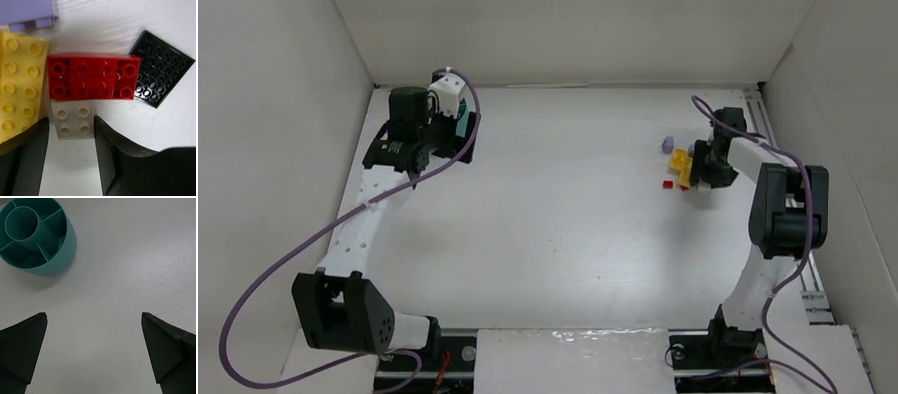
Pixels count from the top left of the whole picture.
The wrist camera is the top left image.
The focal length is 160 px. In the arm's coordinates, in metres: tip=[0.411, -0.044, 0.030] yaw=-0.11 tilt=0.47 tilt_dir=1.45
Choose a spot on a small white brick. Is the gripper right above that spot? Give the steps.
Small white brick: at (72, 120)
Going straight down, the gripper lands at: (71, 120)
Offset right in the picture ≈ 0.001 m
Offset up in the picture ≈ 0.007 m
Picture right, in the arm's axes = (cos(yaw), sin(yaw)) = (cos(-0.11), sin(-0.11)) = (0.994, -0.110)
Picture up, in the arm's axes = (-sin(yaw), cos(yaw)) = (0.110, 0.994)
Move = offset right × picture right + offset up × picture up = 0.001 × (0.994, -0.110) + 0.007 × (0.110, 0.994) = (0.002, 0.007) m
Target = tip + move = (0.411, -0.044) + (0.002, 0.007) = (0.413, -0.037) m
Distance to move = √(0.002² + 0.007²) = 0.007 m
Lined up (within 0.02 m)? 0.007 < 0.02, so yes
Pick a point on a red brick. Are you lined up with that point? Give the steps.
Red brick: at (92, 77)
Going straight down, the gripper lands at: (71, 120)
Offset right in the picture ≈ 0.017 m
Offset up in the picture ≈ 0.045 m
Picture right, in the arm's axes = (cos(yaw), sin(yaw)) = (cos(-0.11), sin(-0.11)) = (0.994, -0.110)
Picture up, in the arm's axes = (-sin(yaw), cos(yaw)) = (0.110, 0.994)
Move = offset right × picture right + offset up × picture up = 0.017 × (0.994, -0.110) + 0.045 × (0.110, 0.994) = (0.022, 0.043) m
Target = tip + move = (0.411, -0.044) + (0.022, 0.043) = (0.433, -0.001) m
Distance to move = √(0.022² + 0.043²) = 0.048 m
Lined up (within 0.02 m)? 0.048 ≥ 0.02, so no
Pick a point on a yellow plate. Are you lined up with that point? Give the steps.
Yellow plate: at (23, 86)
Going straight down, the gripper lands at: (71, 120)
Offset right in the picture ≈ -0.034 m
Offset up in the picture ≈ 0.038 m
Picture right, in the arm's axes = (cos(yaw), sin(yaw)) = (cos(-0.11), sin(-0.11)) = (0.994, -0.110)
Picture up, in the arm's axes = (-sin(yaw), cos(yaw)) = (0.110, 0.994)
Move = offset right × picture right + offset up × picture up = -0.034 × (0.994, -0.110) + 0.038 × (0.110, 0.994) = (-0.030, 0.042) m
Target = tip + move = (0.411, -0.044) + (-0.030, 0.042) = (0.381, -0.002) m
Distance to move = √((-0.030)² + 0.042²) = 0.052 m
Lined up (within 0.02 m)? 0.052 ≥ 0.02, so no
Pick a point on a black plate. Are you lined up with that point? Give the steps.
Black plate: at (160, 69)
Going straight down, the gripper lands at: (71, 120)
Offset right in the picture ≈ 0.072 m
Offset up in the picture ≈ 0.046 m
Picture right, in the arm's axes = (cos(yaw), sin(yaw)) = (cos(-0.11), sin(-0.11)) = (0.994, -0.110)
Picture up, in the arm's axes = (-sin(yaw), cos(yaw)) = (0.110, 0.994)
Move = offset right × picture right + offset up × picture up = 0.072 × (0.994, -0.110) + 0.046 × (0.110, 0.994) = (0.077, 0.038) m
Target = tip + move = (0.411, -0.044) + (0.077, 0.038) = (0.488, -0.006) m
Distance to move = √(0.077² + 0.038²) = 0.086 m
Lined up (within 0.02 m)? 0.086 ≥ 0.02, so no
